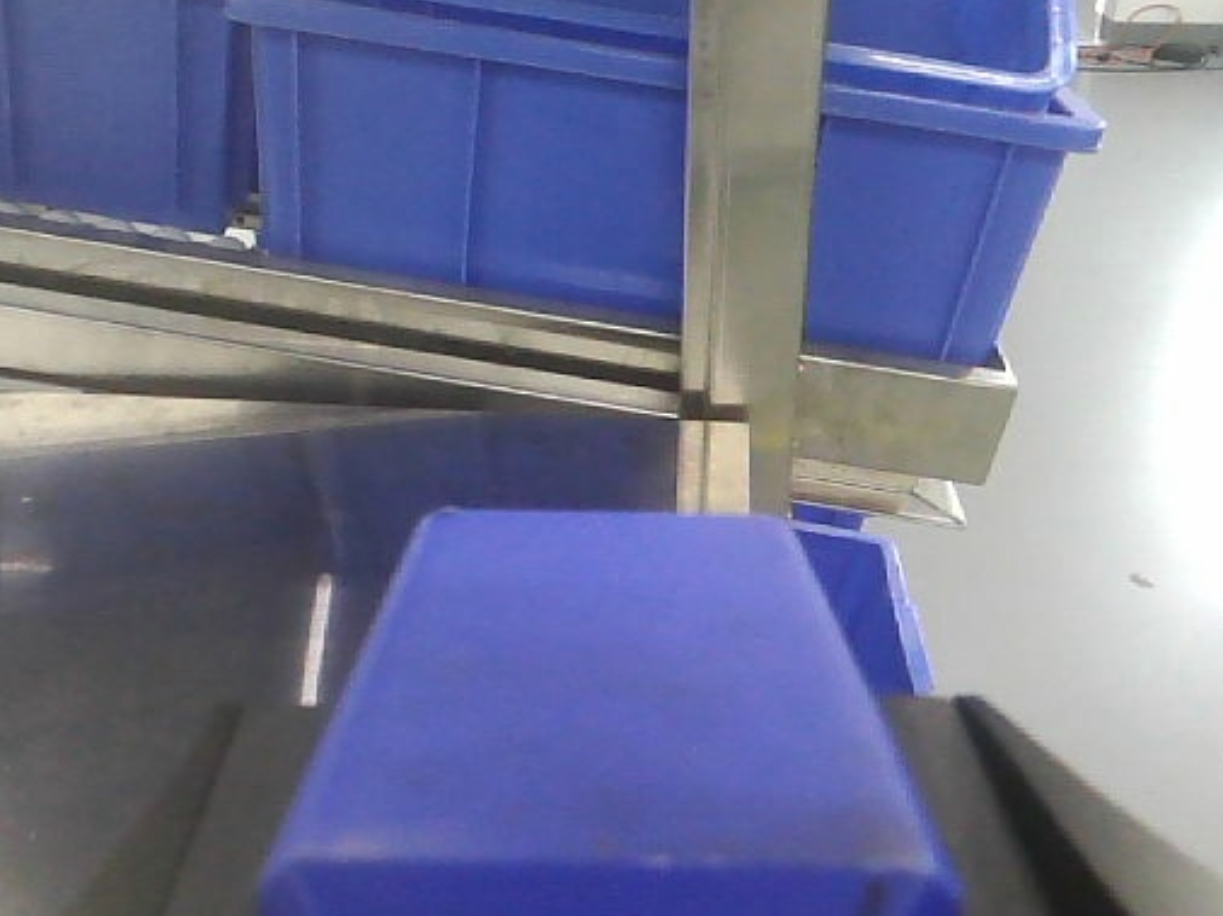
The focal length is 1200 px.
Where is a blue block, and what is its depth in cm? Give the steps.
Position in the image: (607, 832)
Opposite edges: (300, 793), (912, 793)
Apparent span = 912 − 300 = 612 px
Actual span ≈ 3.9 cm
Depth = focal length × actual span / apparent span = 1200 × 3.9 / 612 = 7.6 cm
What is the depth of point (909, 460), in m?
0.728
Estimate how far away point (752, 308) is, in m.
0.644
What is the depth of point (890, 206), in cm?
68.3
